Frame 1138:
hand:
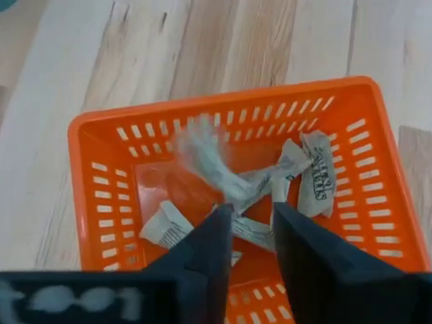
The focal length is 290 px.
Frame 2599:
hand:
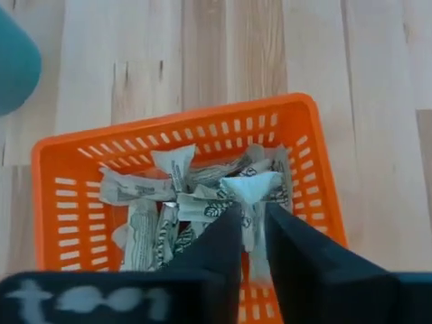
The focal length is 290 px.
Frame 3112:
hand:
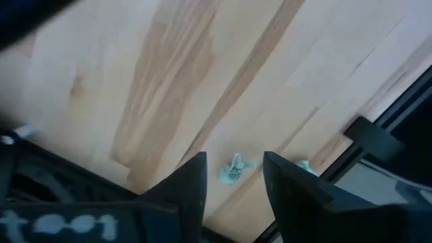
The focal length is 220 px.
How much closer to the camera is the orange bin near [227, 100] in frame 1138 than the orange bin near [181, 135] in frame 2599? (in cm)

2.7 centimeters.

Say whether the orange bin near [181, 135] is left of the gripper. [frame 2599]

Yes.

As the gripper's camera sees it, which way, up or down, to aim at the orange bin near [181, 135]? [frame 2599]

Up.

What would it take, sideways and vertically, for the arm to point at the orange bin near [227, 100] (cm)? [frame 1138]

Left: 1.1 centimeters, up: 3.7 centimeters.

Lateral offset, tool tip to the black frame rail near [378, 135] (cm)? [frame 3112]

Right: 14.7 centimeters.

